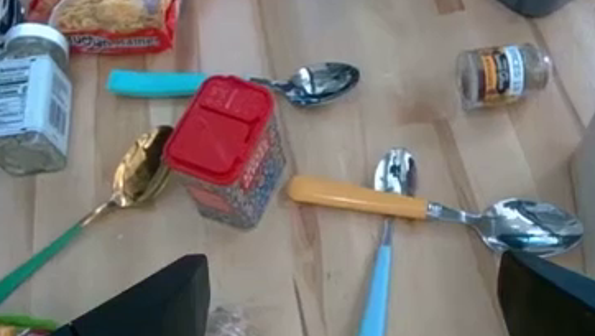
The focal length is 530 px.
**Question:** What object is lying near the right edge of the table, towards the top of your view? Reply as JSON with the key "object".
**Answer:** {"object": "small clear jar"}

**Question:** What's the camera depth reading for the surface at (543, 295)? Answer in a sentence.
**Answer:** The camera is separated from the surface at (543, 295) by 3.5 inches.

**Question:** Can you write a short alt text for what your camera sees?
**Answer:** Spoons with colourful handles lie among seasoning containers on a wooden surface, with dark gripper fingers at the bottom.

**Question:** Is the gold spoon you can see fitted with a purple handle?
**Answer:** No, the gold spoon's handle is green.

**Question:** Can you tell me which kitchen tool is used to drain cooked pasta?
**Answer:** A colander

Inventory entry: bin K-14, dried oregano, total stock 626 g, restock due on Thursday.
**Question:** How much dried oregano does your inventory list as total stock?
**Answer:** The inventory lists 626 g of dried oregano.

